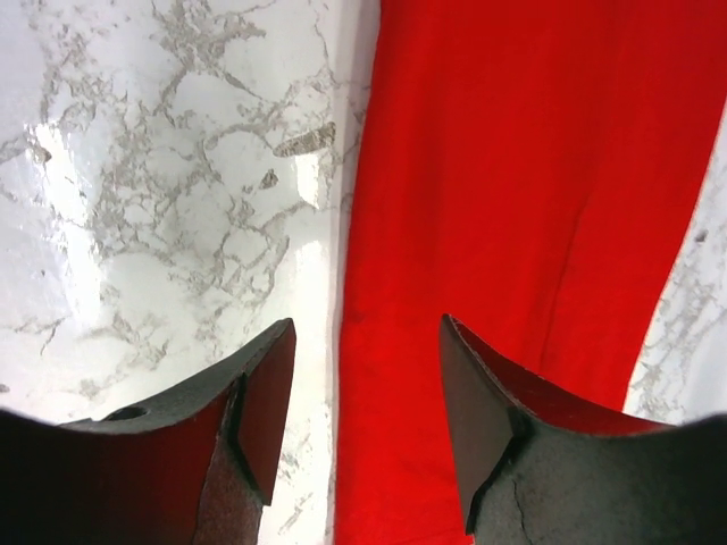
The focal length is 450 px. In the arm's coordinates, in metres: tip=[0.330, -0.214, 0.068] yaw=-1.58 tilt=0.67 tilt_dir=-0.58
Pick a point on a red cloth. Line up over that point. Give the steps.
Red cloth: pixel (539, 136)
Spot straight below the gripper: (316, 279)
Gap right in the picture ≈ 0.110 m
Gap up in the picture ≈ 0.059 m
Picture right, in the arm's axes = (cos(yaw), sin(yaw)) = (cos(-1.58), sin(-1.58)) = (-0.009, -1.000)
Picture up, in the arm's axes = (-sin(yaw), cos(yaw)) = (1.000, -0.009)
Move = gap right × picture right + gap up × picture up = 0.110 × (-0.009, -1.000) + 0.059 × (1.000, -0.009) = (0.058, -0.111) m
New position = tip + move = (0.330, -0.214) + (0.058, -0.111) = (0.388, -0.325) m
Length of the move = √(0.058² + (-0.111)²) = 0.125 m
Lined up before moving (within 0.02 m)? 0.125 ≥ 0.02, so no
